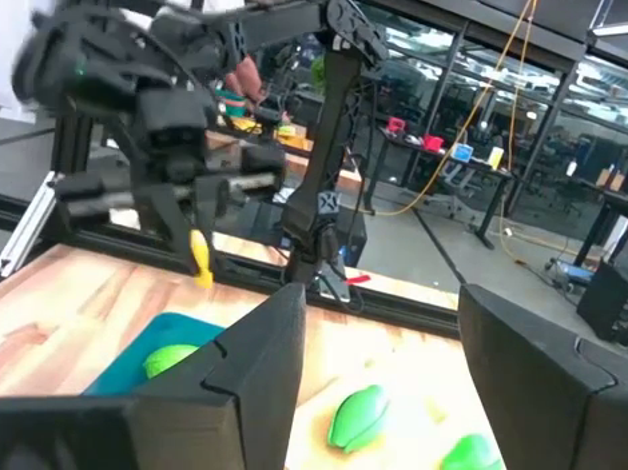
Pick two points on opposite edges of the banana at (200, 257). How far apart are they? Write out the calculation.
Physical span ≈ 4.6 cm
Opposite edges: (197, 230), (205, 287)
Span in pixels = sqrt((205 - 197)^2 + (287 - 230)^2) = 58 px
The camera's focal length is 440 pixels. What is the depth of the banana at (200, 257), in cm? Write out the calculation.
Distance = focal length * physical span / span in pixels = 440 * 4.6 / 58 = 34.9 cm
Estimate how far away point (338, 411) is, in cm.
45.4
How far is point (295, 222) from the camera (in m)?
0.647
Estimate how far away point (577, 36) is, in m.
4.262
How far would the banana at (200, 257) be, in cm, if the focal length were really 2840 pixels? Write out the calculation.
Distance = focal length * physical span / span in pixels = 2840 * 4.6 / 58 = 225.2 cm
